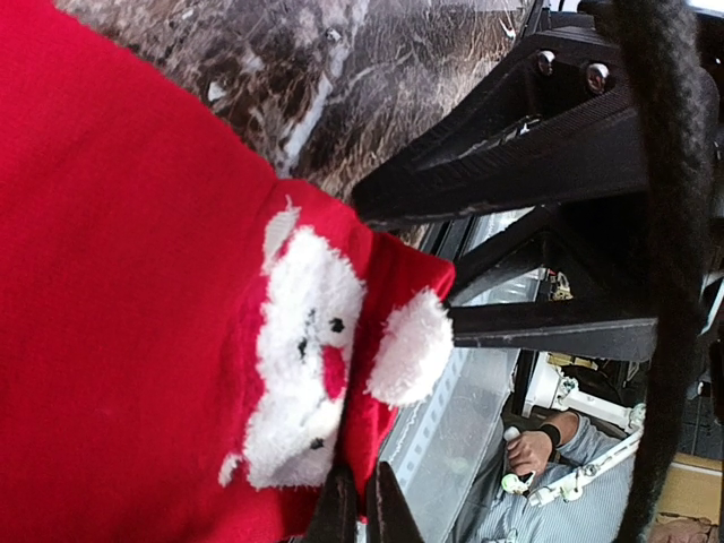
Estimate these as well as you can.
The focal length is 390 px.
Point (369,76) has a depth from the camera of 4.1 inches.
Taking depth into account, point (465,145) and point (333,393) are 2.5 inches apart.
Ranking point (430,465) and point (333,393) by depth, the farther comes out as point (430,465).
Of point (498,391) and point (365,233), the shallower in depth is point (365,233).
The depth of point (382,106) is 4.4 inches.
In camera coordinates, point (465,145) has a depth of 3.4 inches.
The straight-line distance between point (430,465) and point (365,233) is 8.4 inches.
